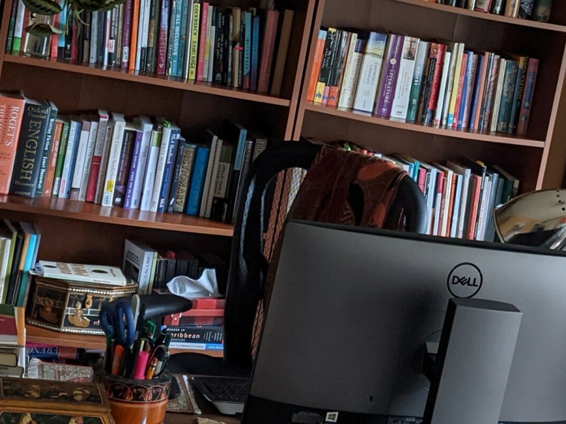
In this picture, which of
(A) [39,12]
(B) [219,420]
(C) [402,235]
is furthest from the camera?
(A) [39,12]

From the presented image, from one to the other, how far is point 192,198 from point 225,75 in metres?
0.40

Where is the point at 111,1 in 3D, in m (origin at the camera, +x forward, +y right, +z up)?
(3.20, -0.49, 0.60)

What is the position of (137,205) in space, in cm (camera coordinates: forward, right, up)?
(348, -44, 2)

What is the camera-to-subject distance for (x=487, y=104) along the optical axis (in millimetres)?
3629

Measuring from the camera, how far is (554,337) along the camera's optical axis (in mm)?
1700

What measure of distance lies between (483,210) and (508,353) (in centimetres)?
209

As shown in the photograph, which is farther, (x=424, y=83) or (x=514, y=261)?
(x=424, y=83)

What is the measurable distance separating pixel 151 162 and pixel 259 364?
1907 millimetres

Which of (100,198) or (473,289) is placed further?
(100,198)

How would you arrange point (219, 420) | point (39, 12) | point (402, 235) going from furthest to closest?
point (39, 12) > point (219, 420) > point (402, 235)

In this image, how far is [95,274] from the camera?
3352mm

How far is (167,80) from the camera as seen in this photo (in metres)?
3.33

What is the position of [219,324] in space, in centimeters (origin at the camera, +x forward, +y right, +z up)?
(337, -18, -33)

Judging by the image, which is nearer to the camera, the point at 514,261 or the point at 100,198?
the point at 514,261

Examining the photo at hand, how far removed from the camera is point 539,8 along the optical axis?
3583 mm

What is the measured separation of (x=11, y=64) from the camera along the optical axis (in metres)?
3.45

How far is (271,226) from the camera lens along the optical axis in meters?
3.31

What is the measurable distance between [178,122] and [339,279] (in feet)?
6.92

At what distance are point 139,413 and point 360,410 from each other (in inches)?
13.0

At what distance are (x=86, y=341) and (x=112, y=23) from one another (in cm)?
92

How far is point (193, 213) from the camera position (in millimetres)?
3529

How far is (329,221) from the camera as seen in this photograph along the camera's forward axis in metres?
2.40
